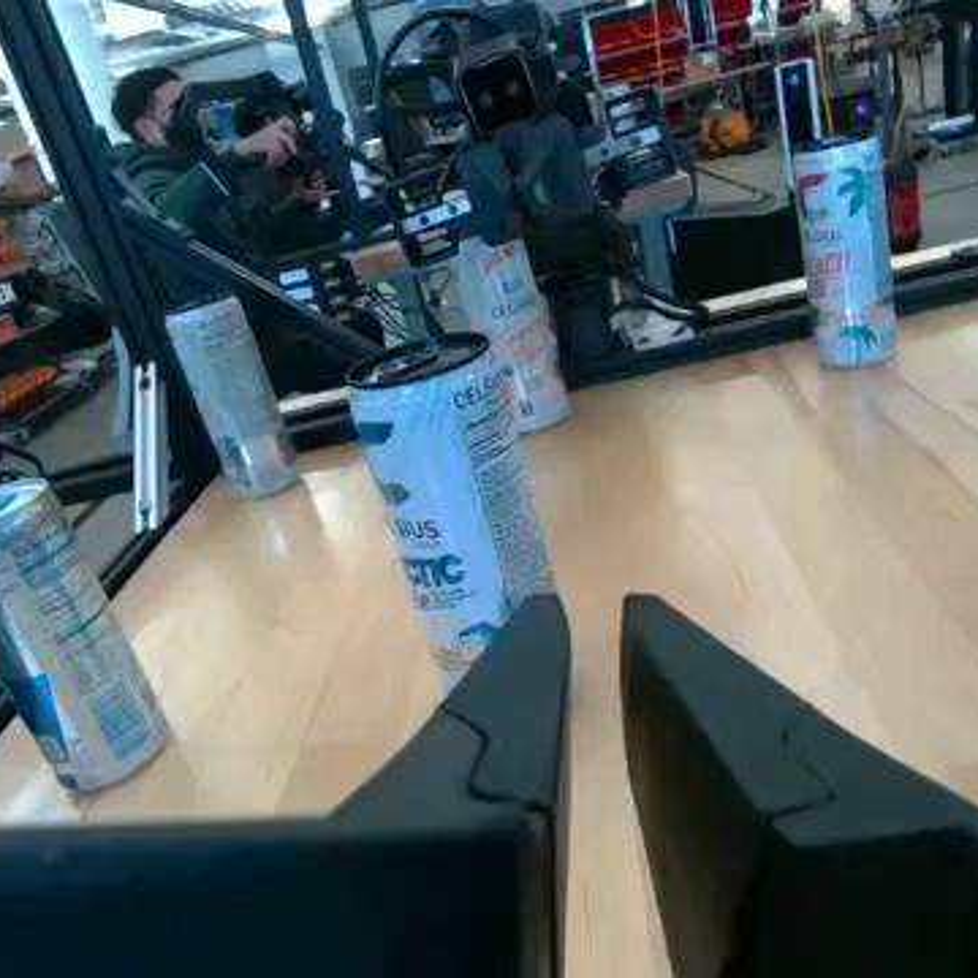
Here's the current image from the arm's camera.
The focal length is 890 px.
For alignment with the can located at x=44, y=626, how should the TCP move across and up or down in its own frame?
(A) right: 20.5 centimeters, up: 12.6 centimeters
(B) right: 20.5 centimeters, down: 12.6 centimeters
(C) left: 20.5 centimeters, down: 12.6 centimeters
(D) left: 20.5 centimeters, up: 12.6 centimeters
C
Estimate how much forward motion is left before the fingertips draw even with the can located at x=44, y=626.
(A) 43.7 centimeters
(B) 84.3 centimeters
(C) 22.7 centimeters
C
